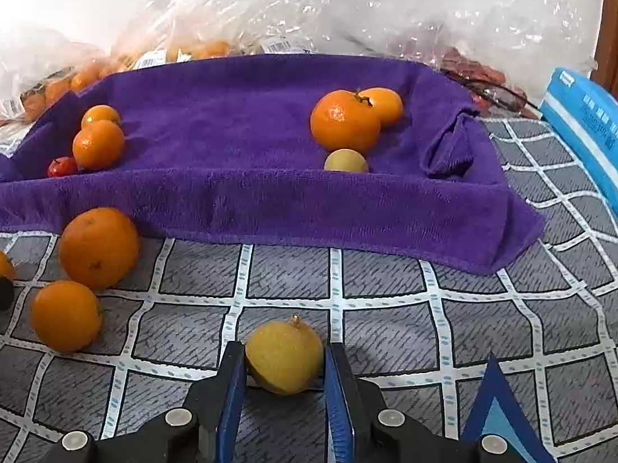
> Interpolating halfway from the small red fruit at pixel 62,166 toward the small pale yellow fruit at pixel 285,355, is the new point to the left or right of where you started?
right
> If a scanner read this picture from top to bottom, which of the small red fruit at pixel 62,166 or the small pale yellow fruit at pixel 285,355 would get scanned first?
the small red fruit
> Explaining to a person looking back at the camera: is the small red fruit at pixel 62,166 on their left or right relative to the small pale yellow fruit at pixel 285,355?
right
